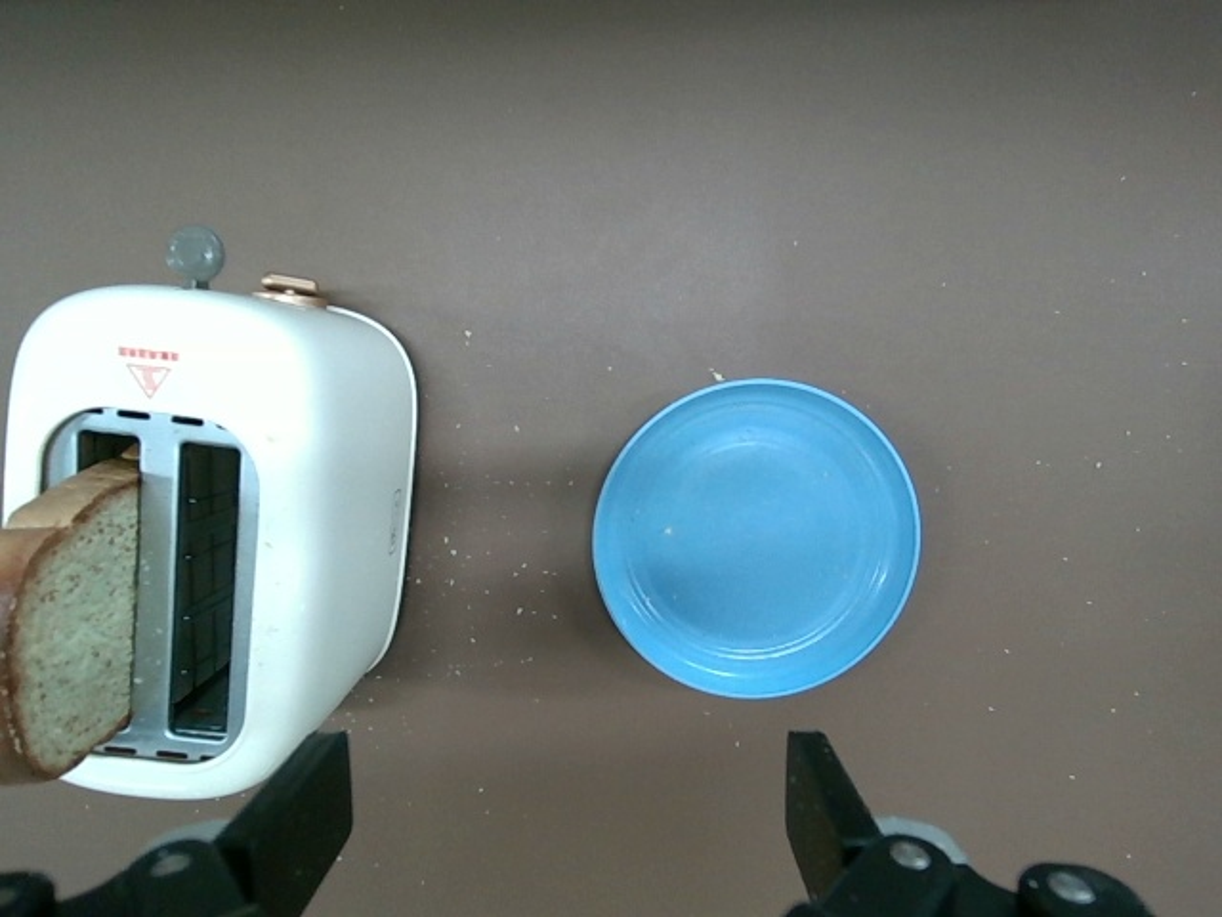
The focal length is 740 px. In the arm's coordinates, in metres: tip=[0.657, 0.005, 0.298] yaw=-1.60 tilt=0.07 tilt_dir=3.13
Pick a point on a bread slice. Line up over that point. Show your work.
Bread slice: pixel (69, 558)
Spot straight below the gripper: (600, 495)
Offset right in the image: about -0.186 m
Offset up in the image: about 0.016 m, after correcting for the viewing angle (in raw pixels, the point is below the landing spot)
Image right, in the arm's axes = (cos(yaw), sin(yaw)) = (cos(-1.60), sin(-1.60)) = (-0.029, -1.000)
Image up, in the arm's axes = (-sin(yaw), cos(yaw)) = (1.000, -0.029)
Move = offset right * image right + offset up * image up = -0.186 * (-0.029, -1.000) + 0.016 * (1.000, -0.029) = (0.021, 0.186) m
Target = tip + move = (0.657, 0.005) + (0.021, 0.186) = (0.678, 0.191) m
Distance to move = sqrt(0.021^2 + 0.186^2) = 0.187 m
Lined up before moving (within 0.02 m)? 0.187 >= 0.02, so no
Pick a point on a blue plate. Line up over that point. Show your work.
Blue plate: pixel (757, 520)
Spot straight below the gripper: (600, 495)
Offset right in the image: about 0.098 m
Offset up in the image: about -0.021 m
Image right, in the arm's axes = (cos(yaw), sin(yaw)) = (cos(-1.60), sin(-1.60)) = (-0.029, -1.000)
Image up, in the arm's axes = (-sin(yaw), cos(yaw)) = (1.000, -0.029)
Move = offset right * image right + offset up * image up = 0.098 * (-0.029, -1.000) + (-0.021) * (1.000, -0.029) = (-0.024, -0.097) m
Target = tip + move = (0.657, 0.005) + (-0.024, -0.097) = (0.633, -0.092) m
Distance to move = sqrt((-0.024)^2 + (-0.097)^2) = 0.100 m
Lined up before moving (within 0.02 m)? 0.100 >= 0.02, so no
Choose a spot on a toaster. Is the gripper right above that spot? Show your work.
Toaster: pixel (264, 402)
Spot straight below the gripper: (600, 495)
Offset right in the image: about -0.130 m
Offset up in the image: about 0.067 m
Image right, in the arm's axes = (cos(yaw), sin(yaw)) = (cos(-1.60), sin(-1.60)) = (-0.029, -1.000)
Image up, in the arm's axes = (-sin(yaw), cos(yaw)) = (1.000, -0.029)
Move = offset right * image right + offset up * image up = -0.130 * (-0.029, -1.000) + 0.067 * (1.000, -0.029) = (0.071, 0.128) m
Target = tip + move = (0.657, 0.005) + (0.071, 0.128) = (0.728, 0.133) m
Distance to move = sqrt(0.071^2 + 0.128^2) = 0.146 m
Lined up (within 0.02 m)? 0.146 >= 0.02, so no
